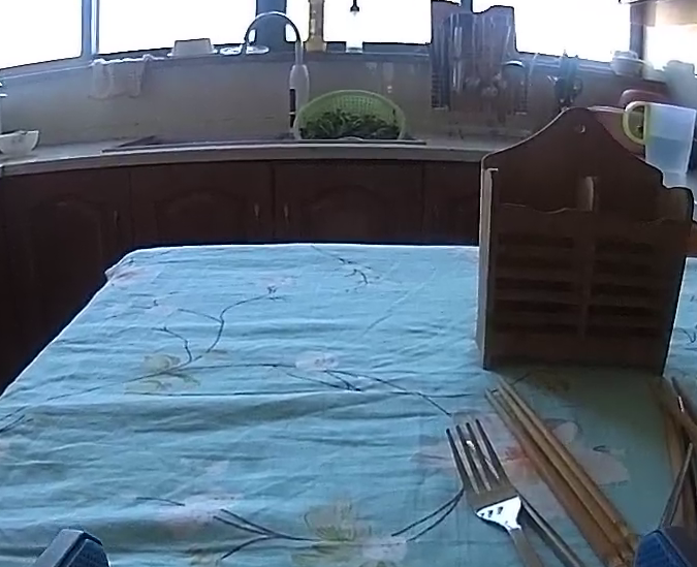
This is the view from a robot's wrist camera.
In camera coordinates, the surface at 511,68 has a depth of 1736 millimetres.
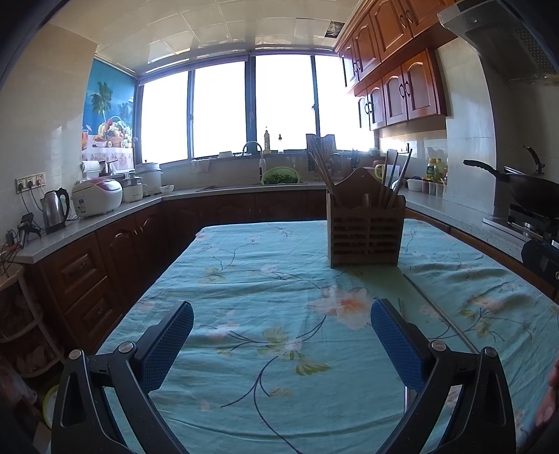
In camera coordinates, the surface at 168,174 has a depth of 1842 millimetres.
